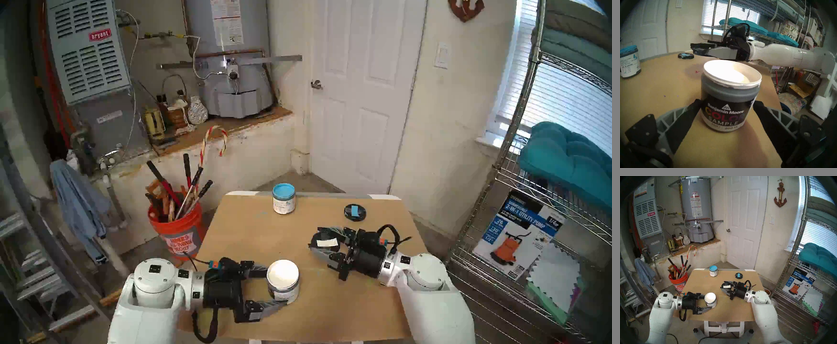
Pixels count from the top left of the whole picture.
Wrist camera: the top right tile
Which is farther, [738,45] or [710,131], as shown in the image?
[738,45]

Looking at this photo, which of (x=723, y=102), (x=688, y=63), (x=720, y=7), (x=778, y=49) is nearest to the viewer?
(x=723, y=102)

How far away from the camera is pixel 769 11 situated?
884 mm

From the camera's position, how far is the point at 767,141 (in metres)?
0.102

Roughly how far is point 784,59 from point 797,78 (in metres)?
2.636

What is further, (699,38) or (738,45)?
(699,38)

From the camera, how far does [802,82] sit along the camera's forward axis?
148.2cm

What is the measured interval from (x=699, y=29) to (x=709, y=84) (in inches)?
44.62

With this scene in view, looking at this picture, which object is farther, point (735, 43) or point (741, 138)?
point (735, 43)

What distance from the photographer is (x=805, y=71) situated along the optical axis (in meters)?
1.453

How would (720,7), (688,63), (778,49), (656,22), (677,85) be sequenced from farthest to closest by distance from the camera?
(720,7), (656,22), (688,63), (778,49), (677,85)

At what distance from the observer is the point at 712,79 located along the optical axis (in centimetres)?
7.8

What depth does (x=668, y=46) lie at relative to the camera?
89.6cm

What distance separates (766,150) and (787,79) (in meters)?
1.776

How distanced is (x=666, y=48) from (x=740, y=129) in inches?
48.48

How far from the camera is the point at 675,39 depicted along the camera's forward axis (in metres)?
0.882

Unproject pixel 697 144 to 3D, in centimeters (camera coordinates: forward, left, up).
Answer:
(8.6, 3.6, -7.1)

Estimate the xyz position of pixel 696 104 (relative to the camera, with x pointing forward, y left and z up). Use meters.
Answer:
(0.097, 0.038, -0.026)

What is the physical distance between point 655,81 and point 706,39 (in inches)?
40.95

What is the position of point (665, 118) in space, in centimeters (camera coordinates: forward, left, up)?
(6.4, 5.5, -3.1)

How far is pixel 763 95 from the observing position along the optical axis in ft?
0.668

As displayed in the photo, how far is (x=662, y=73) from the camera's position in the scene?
0.671ft

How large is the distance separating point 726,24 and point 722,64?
65.3 cm
